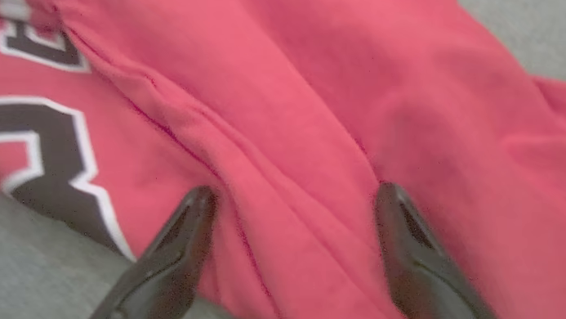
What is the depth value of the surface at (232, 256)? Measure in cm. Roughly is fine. Somewhere near 10 centimetres.
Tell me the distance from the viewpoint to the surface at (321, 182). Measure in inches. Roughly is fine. About 4 inches from the camera.
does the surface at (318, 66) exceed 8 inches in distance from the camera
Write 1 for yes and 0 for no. 0
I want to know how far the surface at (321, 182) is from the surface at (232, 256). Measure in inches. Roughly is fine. Roughly 1 inch.
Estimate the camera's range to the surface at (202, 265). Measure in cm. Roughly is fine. Around 10 centimetres.
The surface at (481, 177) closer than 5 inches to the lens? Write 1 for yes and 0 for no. 1
